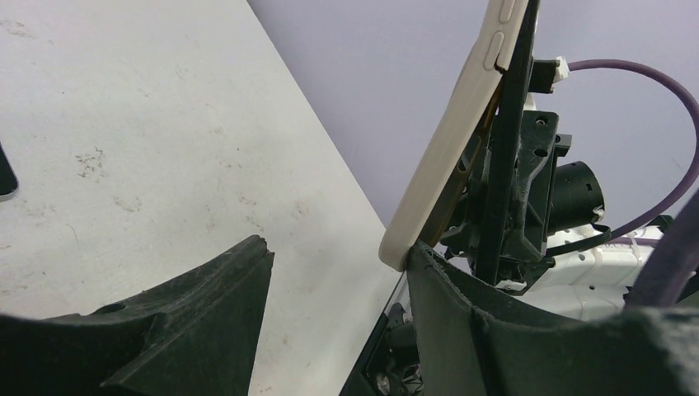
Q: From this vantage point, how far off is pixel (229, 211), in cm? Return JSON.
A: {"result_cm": 43.0}
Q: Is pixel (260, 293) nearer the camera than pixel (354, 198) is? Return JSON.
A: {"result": true}
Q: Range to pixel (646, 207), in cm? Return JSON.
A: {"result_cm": 68.6}
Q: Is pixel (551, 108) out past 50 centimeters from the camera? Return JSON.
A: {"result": true}
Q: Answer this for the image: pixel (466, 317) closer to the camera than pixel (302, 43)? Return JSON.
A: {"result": true}
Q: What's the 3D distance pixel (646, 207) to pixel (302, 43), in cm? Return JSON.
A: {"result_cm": 79.2}
